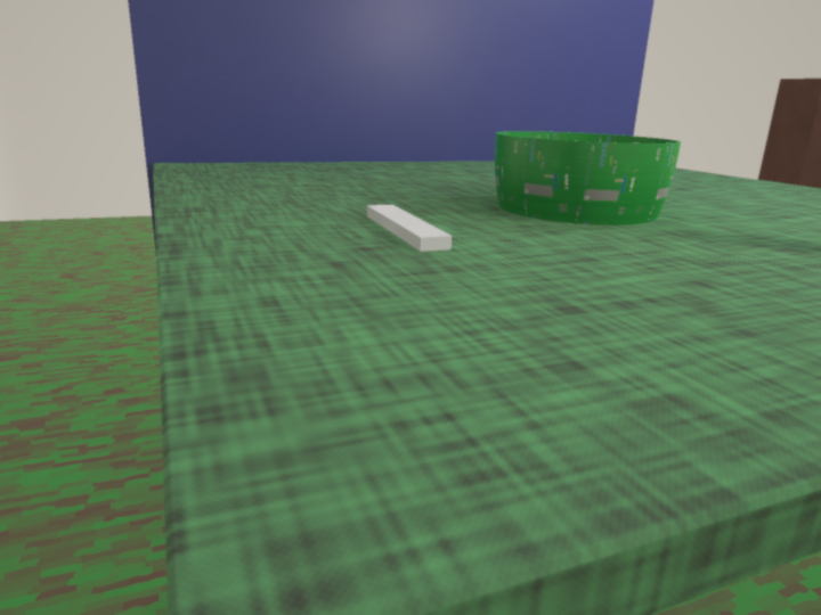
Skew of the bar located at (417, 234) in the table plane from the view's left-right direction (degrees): 70°
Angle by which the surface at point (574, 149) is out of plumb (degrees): 1°
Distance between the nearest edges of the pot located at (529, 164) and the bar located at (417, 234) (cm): 11.9 centimetres
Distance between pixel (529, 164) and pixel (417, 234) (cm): 17.5 centimetres
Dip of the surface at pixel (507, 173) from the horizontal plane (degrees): 84°
